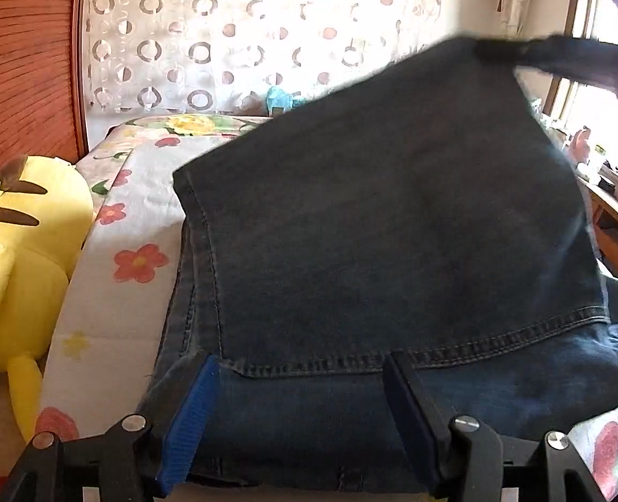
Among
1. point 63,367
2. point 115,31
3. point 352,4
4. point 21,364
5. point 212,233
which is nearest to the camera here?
point 63,367

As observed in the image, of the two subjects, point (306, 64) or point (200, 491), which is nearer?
point (200, 491)

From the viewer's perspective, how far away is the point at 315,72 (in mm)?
1862

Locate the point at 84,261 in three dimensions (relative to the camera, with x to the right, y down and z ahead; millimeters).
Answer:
(-166, 5, 206)

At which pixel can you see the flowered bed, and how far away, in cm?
(105, 304), 18.1 cm

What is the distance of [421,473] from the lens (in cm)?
6.6

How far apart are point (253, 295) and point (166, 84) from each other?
2.011 metres

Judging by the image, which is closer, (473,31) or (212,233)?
(212,233)

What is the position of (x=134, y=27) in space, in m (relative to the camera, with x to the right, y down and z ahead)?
(-0.980, -1.321, 1.402)

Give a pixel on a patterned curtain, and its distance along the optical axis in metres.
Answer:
(255, 20), 1.572 metres

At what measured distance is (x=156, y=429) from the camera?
6.7cm

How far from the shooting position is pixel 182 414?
0.076 metres

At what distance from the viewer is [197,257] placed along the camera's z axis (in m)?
0.204

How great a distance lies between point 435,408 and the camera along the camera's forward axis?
0.260 ft

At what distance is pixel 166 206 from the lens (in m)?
0.274

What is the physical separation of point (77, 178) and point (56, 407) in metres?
0.482

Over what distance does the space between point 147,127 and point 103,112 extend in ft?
3.245

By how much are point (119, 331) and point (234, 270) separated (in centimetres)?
8.0

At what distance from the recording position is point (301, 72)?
1850mm

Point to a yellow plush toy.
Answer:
(3, 261)

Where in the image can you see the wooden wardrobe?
[3,57]
